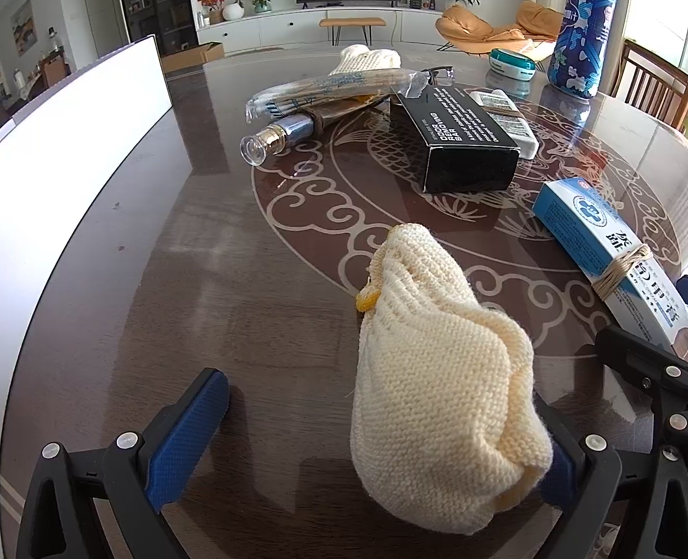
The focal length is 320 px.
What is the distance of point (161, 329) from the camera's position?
13.2 cm

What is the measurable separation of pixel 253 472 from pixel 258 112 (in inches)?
9.37

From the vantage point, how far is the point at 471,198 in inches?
6.93

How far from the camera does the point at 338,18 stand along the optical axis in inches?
73.55

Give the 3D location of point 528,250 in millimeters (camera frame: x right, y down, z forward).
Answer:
(98, -16, 150)

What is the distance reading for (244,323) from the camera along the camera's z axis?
13.3 cm

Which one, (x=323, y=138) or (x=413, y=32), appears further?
(x=413, y=32)

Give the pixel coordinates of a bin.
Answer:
(56, 171)

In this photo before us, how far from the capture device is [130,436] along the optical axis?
0.067 metres

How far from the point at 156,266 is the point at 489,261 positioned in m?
0.176

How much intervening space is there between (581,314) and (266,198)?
0.184 m

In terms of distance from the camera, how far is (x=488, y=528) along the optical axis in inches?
3.03

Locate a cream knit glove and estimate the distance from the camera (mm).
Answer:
(435, 379), 60 mm

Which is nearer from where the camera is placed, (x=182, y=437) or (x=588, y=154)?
(x=182, y=437)

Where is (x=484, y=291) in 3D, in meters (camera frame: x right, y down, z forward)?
(0.064, 0.006, 0.136)

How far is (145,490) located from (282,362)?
0.075 metres

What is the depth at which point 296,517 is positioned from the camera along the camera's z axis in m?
0.086

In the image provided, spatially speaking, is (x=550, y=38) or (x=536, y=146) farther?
(x=550, y=38)

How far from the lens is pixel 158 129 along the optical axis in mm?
271
